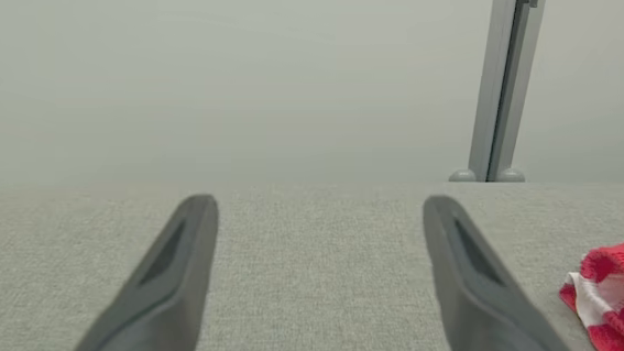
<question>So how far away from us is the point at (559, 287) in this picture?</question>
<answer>approx. 31.5 cm</answer>
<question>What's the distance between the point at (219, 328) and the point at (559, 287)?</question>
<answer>approx. 19.9 cm</answer>
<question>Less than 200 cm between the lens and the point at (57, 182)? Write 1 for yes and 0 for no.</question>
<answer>1</answer>
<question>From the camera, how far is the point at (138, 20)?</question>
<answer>approx. 69.5 cm</answer>
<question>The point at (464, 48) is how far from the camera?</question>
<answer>approx. 70.3 cm</answer>
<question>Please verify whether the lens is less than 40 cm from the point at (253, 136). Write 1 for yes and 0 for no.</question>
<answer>0</answer>
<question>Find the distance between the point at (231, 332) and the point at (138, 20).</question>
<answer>approx. 52.5 cm</answer>
